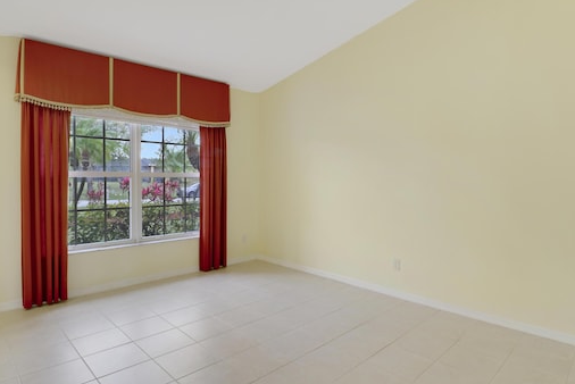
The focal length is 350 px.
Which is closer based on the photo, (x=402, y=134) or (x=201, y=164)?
(x=402, y=134)

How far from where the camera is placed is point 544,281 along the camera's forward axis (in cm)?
270

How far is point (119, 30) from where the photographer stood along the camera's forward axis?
130 inches

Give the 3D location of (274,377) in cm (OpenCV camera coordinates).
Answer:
(-8, 116, 222)

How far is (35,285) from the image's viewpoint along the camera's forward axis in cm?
341

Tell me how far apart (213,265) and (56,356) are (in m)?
2.30

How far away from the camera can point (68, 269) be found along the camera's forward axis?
12.0 ft

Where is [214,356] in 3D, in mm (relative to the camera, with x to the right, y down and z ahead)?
(-506, 1143, 2494)

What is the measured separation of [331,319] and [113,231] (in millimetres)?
2664

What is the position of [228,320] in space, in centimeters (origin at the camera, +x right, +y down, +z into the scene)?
(-50, 112, 309)

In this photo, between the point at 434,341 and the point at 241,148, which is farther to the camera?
the point at 241,148

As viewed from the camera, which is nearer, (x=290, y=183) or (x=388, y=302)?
(x=388, y=302)

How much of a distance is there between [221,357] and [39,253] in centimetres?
216

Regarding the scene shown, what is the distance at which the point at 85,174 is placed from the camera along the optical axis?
3812 millimetres

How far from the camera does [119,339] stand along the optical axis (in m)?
2.78

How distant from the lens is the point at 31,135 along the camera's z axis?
3325 mm

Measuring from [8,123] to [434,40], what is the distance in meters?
4.06

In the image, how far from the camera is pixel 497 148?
9.51 feet

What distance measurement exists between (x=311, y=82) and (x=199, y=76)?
1441mm

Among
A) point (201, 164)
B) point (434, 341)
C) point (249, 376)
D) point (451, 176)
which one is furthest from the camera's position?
point (201, 164)

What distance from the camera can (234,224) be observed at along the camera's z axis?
5.03 metres

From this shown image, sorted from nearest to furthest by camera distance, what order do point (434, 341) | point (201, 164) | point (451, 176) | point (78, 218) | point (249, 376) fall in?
point (249, 376), point (434, 341), point (451, 176), point (78, 218), point (201, 164)

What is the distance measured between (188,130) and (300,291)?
2521 millimetres
